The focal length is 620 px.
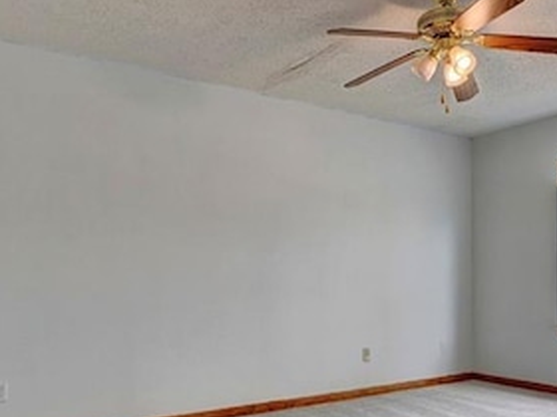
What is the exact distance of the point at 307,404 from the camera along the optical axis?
15.5 ft

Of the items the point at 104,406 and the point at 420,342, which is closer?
the point at 104,406

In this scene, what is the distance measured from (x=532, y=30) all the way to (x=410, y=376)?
125 inches

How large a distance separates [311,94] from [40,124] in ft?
6.24

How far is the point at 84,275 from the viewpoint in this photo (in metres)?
4.01

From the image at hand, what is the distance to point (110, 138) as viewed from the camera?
4205 millimetres

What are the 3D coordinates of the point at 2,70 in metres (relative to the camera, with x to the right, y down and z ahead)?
(-1.58, -0.78, 3.92)

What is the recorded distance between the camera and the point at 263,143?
4.82m

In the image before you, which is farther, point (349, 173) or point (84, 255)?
point (349, 173)

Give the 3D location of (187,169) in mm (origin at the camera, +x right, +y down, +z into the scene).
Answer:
(-612, -253, 4472)

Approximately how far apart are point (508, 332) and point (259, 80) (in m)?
3.17

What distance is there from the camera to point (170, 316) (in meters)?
4.28

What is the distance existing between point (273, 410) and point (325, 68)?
249 centimetres

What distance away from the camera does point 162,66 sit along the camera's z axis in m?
4.29

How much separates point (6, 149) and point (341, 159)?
2.49 metres

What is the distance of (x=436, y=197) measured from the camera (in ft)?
18.8

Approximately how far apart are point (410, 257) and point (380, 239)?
378 mm

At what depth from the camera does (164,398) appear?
4.17 meters

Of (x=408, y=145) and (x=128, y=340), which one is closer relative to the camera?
(x=128, y=340)

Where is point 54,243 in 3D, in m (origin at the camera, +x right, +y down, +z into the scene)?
(-1.35, 0.23, 3.95)

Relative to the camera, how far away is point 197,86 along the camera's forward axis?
457 centimetres
